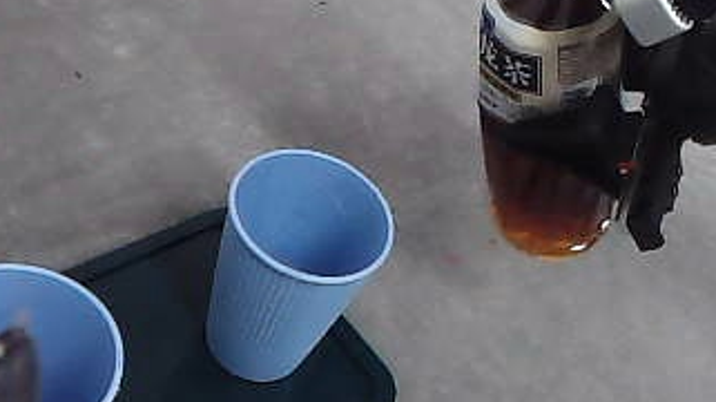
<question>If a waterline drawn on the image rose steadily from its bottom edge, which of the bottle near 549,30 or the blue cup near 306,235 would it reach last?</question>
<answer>the bottle</answer>
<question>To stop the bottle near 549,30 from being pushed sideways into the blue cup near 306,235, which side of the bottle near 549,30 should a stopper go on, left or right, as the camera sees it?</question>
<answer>left</answer>
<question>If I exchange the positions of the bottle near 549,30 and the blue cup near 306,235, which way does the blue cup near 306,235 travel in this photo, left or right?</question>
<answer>right</answer>
